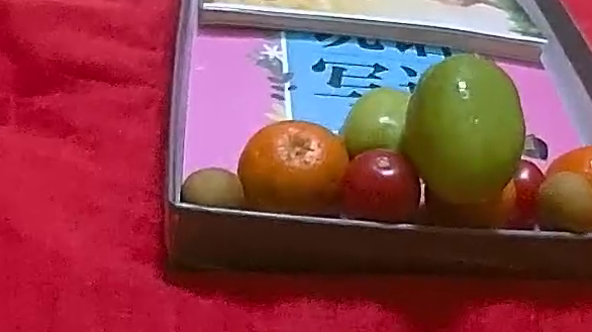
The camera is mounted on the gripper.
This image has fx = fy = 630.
Q1. Does the green apple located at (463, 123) have a width below 10 centimeters?
A. Yes
B. No
A1. A

Q2. In the picture, would the green apple be moved right or left to get to the tray located at (205, 236)?
A. left
B. right
A2. A

Q3. In the image, does the tray located at (205, 236) appear up or down from the green apple?
A. up
B. down
A3. B

